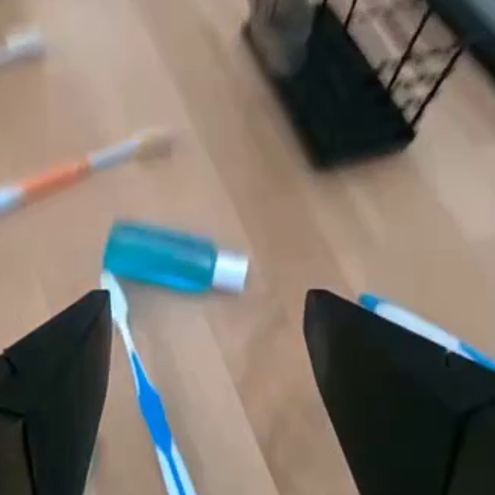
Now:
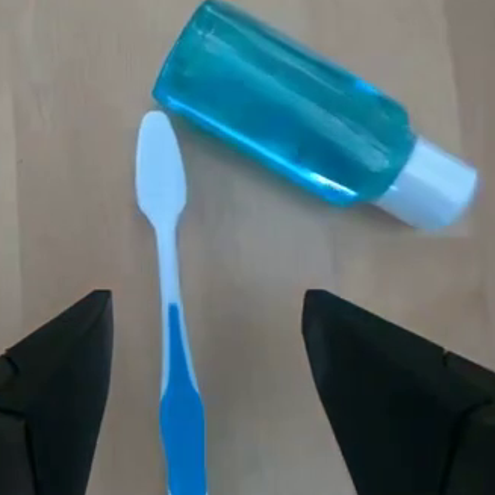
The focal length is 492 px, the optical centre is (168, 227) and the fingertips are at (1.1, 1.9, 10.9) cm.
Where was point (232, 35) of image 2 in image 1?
[133, 230]
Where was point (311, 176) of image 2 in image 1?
[185, 282]
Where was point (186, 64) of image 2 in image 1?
[116, 248]
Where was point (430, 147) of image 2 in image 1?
[225, 251]
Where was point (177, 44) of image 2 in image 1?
[109, 242]
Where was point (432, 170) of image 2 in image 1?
[229, 262]
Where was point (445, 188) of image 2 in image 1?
[236, 268]
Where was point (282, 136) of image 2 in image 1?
[167, 267]
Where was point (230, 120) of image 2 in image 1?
[142, 266]
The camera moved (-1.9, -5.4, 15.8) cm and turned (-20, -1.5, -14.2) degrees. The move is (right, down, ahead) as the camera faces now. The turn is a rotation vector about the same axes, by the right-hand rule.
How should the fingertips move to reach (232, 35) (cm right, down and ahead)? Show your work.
In image 1: (133, 230)
Lens distortion: small
With the camera's turn undone = (133, 230) rotated by (20, 1.5, 14.2) degrees = (167, 45)
Parallax in x = 167 − 232 = -65 px
Pixels from centre = 167 − 168 = -1 px
Depth = (focal length × move right − pixels from centre × move ahead) / parallax = (492 × (-1.9) − (-1) × 15.8) / (-65) = (-934.8 − (-15.8)) / (-65) = -919 / (-65) = 14.1 cm
Right of the camera = (x − centre x) × depth / focal length = (232 − 168) × 14.1 / 492 = 1.8 cm
Down from the camera = (y − centre y) × depth / focal length = (35 − 227) × 14.1 / 492 = -5.5 cm
From the fingertips = (right, down, depth) − fingertips = (1.8, -5.5, 14.1) − (1.1, 1.9, 10.9) = (0.7, -7.4, 3.2) cm
Between the fingers? no
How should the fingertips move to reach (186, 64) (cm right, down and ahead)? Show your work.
In image 1: (116, 248)
Lens distortion: small
With the camera's turn undone = (116, 248) rotated by (20, 1.5, 14.2) degrees = (145, 61)
Parallax in x = 145 − 186 = -41 px
Pixels from centre = 145 − 168 = -23 px
Depth = (focal length × move right − pixels from centre × move ahead) / parallax = (492 × (-1.9) − (-23) × 15.8) / (-41) = (-934.8 − (-363.4)) / (-41) = -571.4 / (-41) = 13.9 cm
Right of the camera = (x − centre x) × depth / focal length = (186 − 168) × 13.9 / 492 = 0.5 cm
Down from the camera = (y − centre y) × depth / focal length = (64 − 227) × 13.9 / 492 = -4.6 cm
From the fingertips = (right, down, depth) − fingertips = (0.5, -4.6, 13.9) − (1.1, 1.9, 10.9) = (-0.6, -6.5, 3.0) cm
Between the fingers? no
